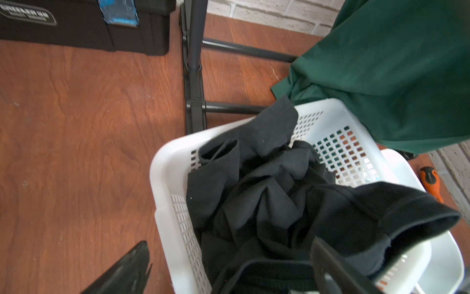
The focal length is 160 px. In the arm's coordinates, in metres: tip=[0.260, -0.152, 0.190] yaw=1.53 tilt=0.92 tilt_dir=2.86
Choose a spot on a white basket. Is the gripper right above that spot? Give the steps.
White basket: at (328, 127)
Spot straight below the gripper: (198, 236)
Offset right in the image ~ 0.232 m
Offset up in the image ~ 0.178 m
Image right, in the arm's axes = (cos(yaw), sin(yaw)) = (cos(1.53), sin(1.53)) = (0.041, 0.999)
Image up, in the arm's axes = (-sin(yaw), cos(yaw)) = (-0.999, 0.041)
Move = offset right * image right + offset up * image up = 0.232 * (0.041, 0.999) + 0.178 * (-0.999, 0.041) = (-0.168, 0.239) m
New position = tip + move = (0.260, -0.152) + (-0.168, 0.239) = (0.092, 0.087) m
Length of the move = sqrt((-0.168)**2 + 0.239**2) = 0.292 m
Lined up (within 0.02 m)? 0.292 >= 0.02, so no
